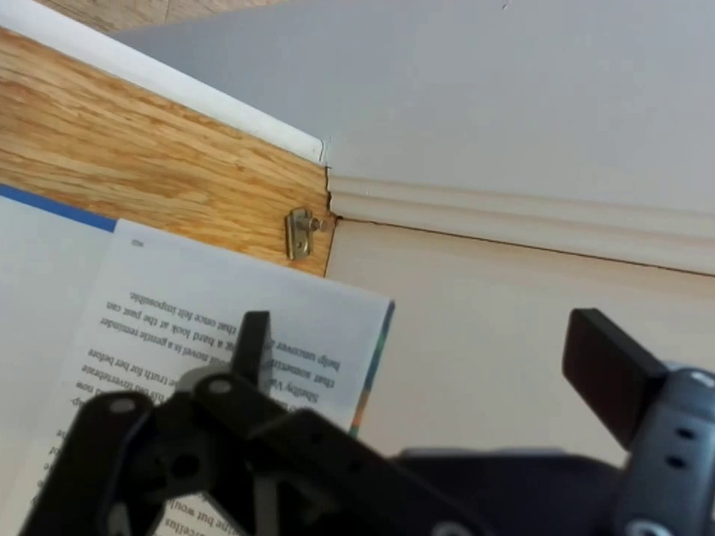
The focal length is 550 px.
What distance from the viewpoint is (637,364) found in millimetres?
131

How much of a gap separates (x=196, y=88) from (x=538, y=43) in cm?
20.0

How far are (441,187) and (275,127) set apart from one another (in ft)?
0.37

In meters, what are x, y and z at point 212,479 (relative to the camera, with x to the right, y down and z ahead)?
(-0.031, 0.045, 0.114)

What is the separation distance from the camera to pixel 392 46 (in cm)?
38.0

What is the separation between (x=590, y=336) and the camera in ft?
0.49

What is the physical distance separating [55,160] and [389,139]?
0.21 metres

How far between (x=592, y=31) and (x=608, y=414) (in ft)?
0.83

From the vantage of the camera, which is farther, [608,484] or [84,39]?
[84,39]

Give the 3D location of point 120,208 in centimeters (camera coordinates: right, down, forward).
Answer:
(-11.7, -2.9, 26.2)

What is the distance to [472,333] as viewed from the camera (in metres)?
0.35

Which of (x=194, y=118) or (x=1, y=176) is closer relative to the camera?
(x=1, y=176)

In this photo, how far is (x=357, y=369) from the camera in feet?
0.52

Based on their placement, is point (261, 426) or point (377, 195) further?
point (377, 195)

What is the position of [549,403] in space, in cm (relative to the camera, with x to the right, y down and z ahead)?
(10.9, 7.8, 32.2)

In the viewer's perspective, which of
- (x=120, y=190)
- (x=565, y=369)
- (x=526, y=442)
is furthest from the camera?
(x=526, y=442)

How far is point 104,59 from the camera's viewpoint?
0.803ft

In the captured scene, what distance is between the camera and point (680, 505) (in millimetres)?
78

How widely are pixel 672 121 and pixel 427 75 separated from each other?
0.14m

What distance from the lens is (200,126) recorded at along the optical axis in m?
0.29

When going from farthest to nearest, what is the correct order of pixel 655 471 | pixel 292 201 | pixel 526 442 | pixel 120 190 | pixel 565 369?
pixel 292 201 → pixel 526 442 → pixel 120 190 → pixel 565 369 → pixel 655 471

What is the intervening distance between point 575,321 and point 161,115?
0.711 ft

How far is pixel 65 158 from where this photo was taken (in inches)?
9.26
